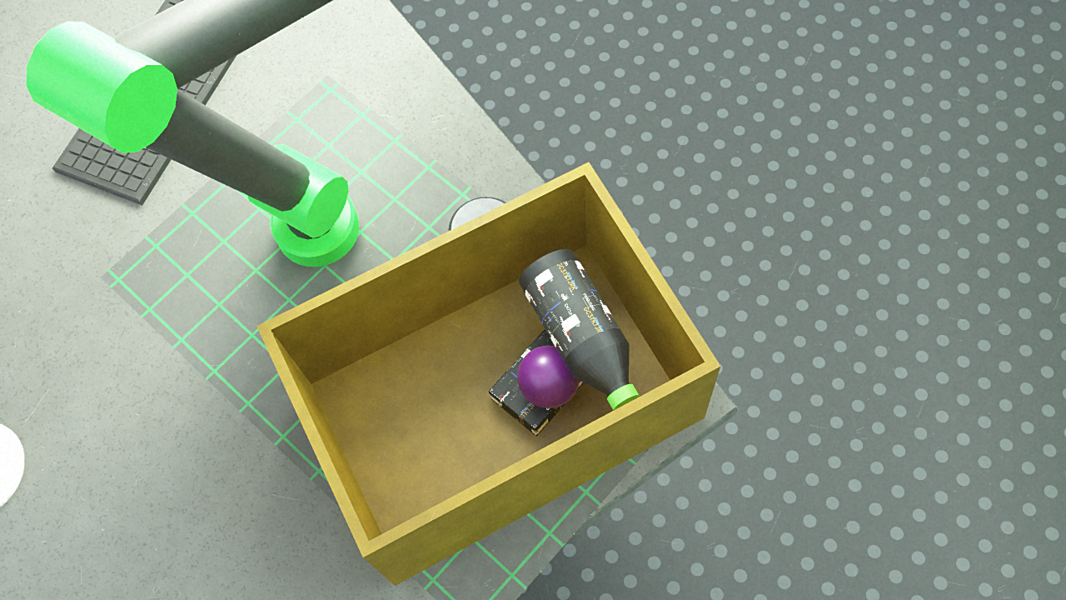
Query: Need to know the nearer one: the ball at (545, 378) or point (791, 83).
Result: the ball at (545, 378)
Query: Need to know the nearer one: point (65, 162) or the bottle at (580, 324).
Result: the bottle at (580, 324)
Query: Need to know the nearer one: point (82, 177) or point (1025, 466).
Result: point (82, 177)
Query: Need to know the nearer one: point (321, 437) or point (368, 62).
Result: point (321, 437)
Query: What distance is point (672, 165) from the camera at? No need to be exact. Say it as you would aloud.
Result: seven feet
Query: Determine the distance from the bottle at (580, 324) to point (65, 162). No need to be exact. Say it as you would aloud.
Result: two feet
